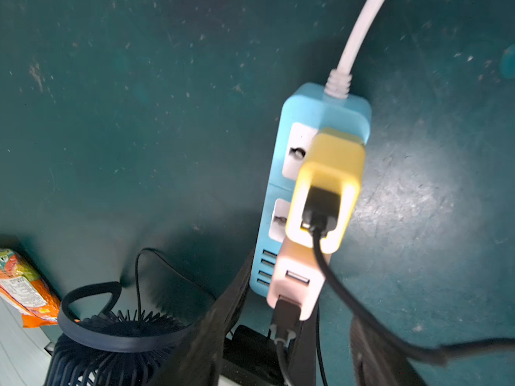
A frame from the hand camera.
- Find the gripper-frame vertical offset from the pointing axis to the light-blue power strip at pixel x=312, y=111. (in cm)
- 5.7 centimeters up
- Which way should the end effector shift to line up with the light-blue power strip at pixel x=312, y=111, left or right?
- right
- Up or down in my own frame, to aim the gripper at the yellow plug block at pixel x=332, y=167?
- up
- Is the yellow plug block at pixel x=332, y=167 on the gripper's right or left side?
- right
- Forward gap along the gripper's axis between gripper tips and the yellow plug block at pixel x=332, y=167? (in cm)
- 3.8 centimeters
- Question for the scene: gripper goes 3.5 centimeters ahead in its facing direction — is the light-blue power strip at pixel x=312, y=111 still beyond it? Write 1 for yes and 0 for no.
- 1
